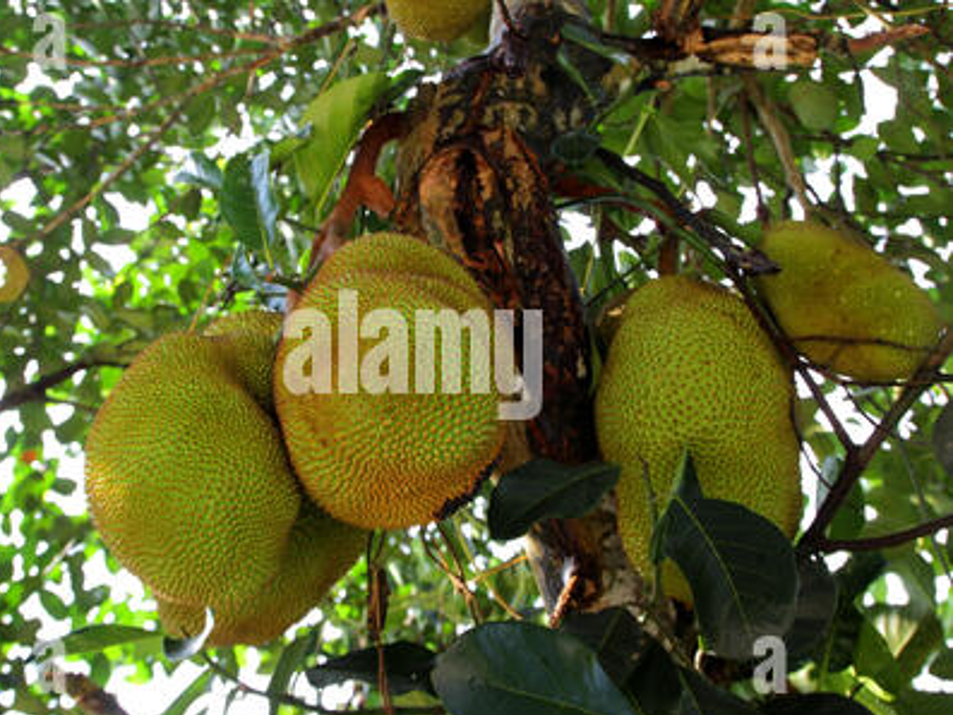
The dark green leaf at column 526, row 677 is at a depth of 104.9 centimeters.
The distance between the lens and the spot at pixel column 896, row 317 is 157.2 centimeters.
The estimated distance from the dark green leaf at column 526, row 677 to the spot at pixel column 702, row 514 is 24.8 centimeters.
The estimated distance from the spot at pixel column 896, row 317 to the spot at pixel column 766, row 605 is 56.9 centimeters.
